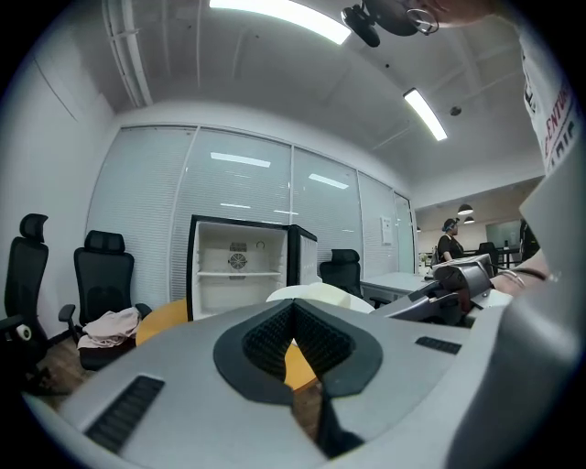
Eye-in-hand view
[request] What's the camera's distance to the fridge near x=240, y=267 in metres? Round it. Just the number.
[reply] 0.7
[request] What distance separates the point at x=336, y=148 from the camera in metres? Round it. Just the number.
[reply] 1.7
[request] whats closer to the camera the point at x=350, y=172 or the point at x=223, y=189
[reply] point at x=223, y=189
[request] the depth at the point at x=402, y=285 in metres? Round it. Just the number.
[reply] 1.1
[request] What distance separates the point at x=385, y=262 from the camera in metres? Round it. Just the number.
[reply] 1.8
